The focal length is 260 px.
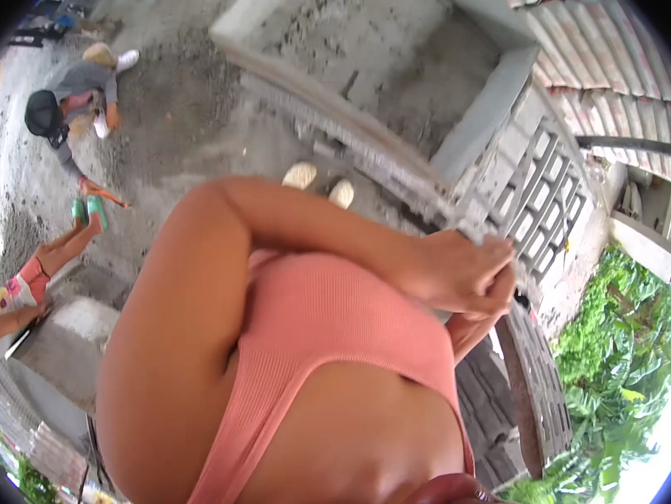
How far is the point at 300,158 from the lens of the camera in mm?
1180

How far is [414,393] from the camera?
0.185 m

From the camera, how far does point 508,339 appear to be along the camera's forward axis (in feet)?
1.219

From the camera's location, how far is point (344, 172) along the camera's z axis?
49.59 inches

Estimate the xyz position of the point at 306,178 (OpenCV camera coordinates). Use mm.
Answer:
(-137, -355, 1198)

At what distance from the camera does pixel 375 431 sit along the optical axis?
0.457ft

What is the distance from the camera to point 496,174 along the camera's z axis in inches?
20.34

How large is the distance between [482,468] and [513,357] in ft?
3.103

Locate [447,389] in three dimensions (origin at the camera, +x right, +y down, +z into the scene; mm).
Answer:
(121, 144, 226)

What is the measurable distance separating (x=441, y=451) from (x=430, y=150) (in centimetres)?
49.7

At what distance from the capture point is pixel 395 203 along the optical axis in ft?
4.437

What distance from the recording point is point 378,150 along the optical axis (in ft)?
1.485

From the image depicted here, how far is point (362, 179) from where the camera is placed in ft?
4.274

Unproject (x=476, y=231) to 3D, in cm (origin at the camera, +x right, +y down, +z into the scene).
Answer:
(34.2, -5.5, 55.8)
